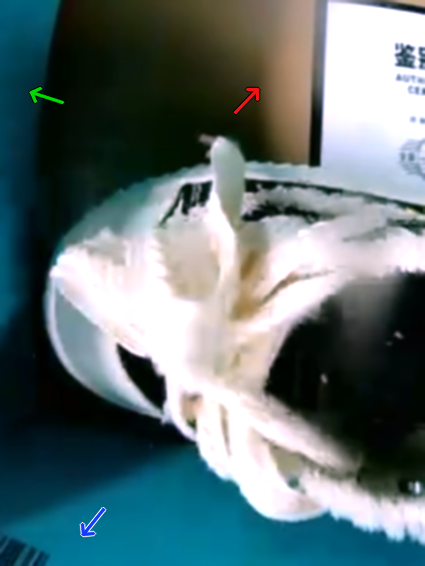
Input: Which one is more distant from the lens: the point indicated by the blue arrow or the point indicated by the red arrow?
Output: The point indicated by the red arrow
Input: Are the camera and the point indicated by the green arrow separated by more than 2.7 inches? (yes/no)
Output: Yes
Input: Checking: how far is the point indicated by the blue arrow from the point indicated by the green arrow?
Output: 7.3 inches
